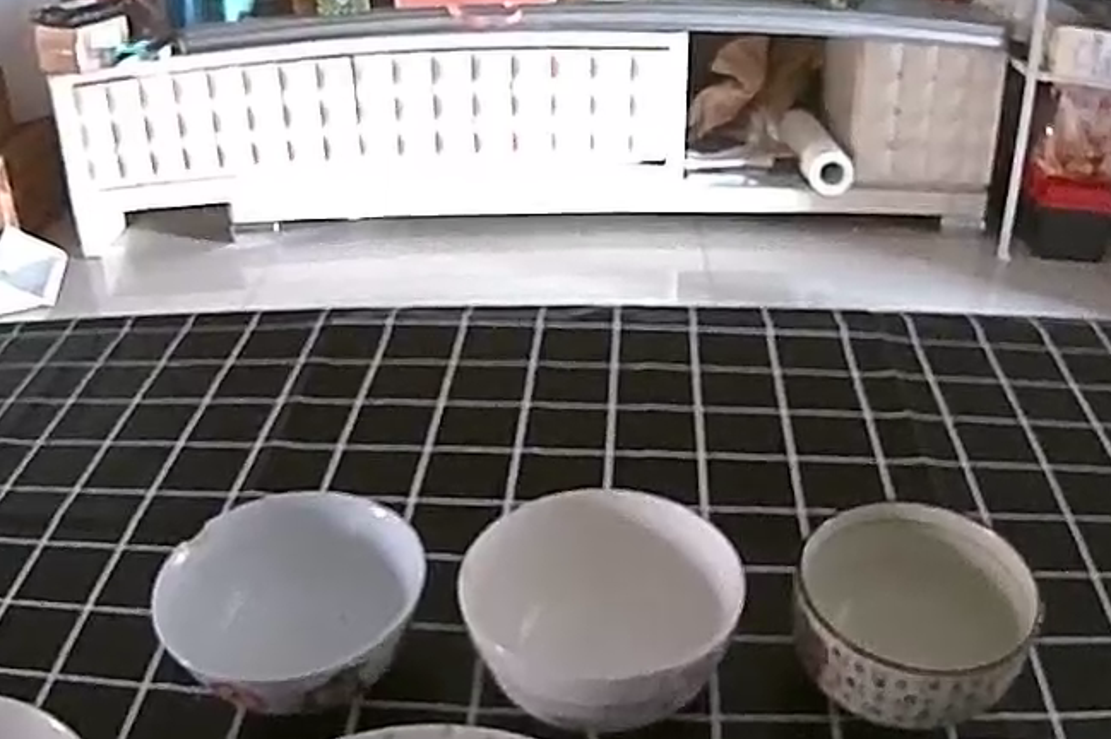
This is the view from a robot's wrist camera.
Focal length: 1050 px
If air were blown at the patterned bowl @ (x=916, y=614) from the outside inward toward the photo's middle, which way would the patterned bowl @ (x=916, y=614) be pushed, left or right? Left.
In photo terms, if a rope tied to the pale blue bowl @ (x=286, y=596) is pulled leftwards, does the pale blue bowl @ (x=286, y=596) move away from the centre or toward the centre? Away from the centre.
